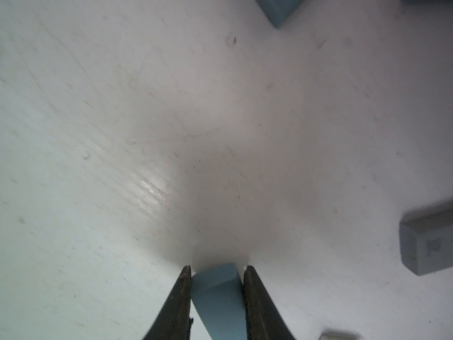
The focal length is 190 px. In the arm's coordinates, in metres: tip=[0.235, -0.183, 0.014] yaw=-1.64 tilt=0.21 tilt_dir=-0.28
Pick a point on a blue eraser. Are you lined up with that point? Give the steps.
Blue eraser: at (217, 293)
Spot straight below the gripper: (219, 275)
Gap right in the image ≈ -0.002 m
Gap up in the image ≈ -0.003 m
Image right, in the arm's axes = (cos(yaw), sin(yaw)) = (cos(-1.64), sin(-1.64)) = (-0.069, -0.998)
Image up, in the arm's axes = (-sin(yaw), cos(yaw)) = (0.998, -0.069)
Move = gap right × image right + gap up × image up = -0.002 × (-0.069, -0.998) + (-0.003) × (0.998, -0.069) = (-0.003, 0.002) m
Goal = tip + move = (0.235, -0.183) + (-0.003, 0.002) = (0.232, -0.181) m
Distance to move = √((-0.003)² + 0.002²) = 0.004 m
Lined up (within 0.02 m)? 0.004 < 0.02, so yes
